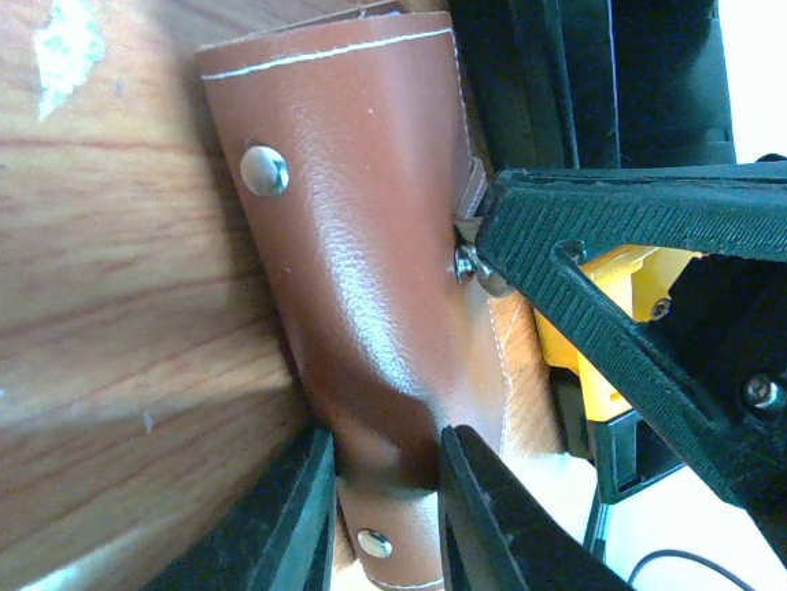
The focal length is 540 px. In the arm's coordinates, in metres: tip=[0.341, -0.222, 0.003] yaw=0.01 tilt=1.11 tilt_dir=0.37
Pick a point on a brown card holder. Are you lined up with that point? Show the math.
Brown card holder: pixel (353, 248)
Going straight down, the gripper lands at: (382, 460)
Offset right in the picture ~ -0.014 m
Offset up in the picture ~ 0.039 m
Picture right, in the arm's axes = (cos(yaw), sin(yaw)) = (cos(0.01), sin(0.01)) = (1.000, 0.010)
Picture up, in the arm's axes = (-sin(yaw), cos(yaw)) = (-0.010, 1.000)
Move = offset right * picture right + offset up * picture up = -0.014 * (1.000, 0.010) + 0.039 * (-0.010, 1.000) = (-0.014, 0.039) m
Goal = tip + move = (0.341, -0.222) + (-0.014, 0.039) = (0.327, -0.183) m
Distance to move = sqrt((-0.014)**2 + 0.039**2) = 0.041 m
Lined up (within 0.02 m)? 0.041 >= 0.02, so no
